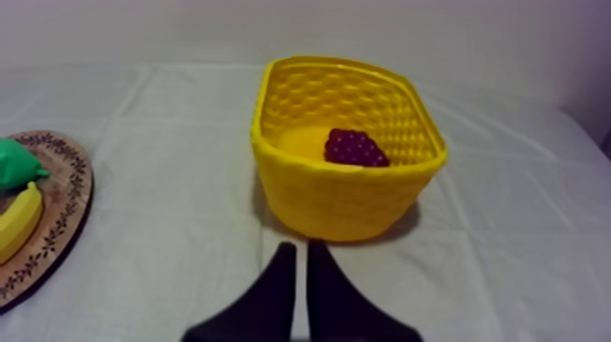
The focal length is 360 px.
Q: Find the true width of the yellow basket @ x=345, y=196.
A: about 16.2 centimeters
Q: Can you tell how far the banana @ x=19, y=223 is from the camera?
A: about 26.7 centimeters
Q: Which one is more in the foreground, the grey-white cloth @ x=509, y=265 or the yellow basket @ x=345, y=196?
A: the yellow basket
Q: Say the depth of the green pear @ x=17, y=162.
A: about 31.0 centimeters
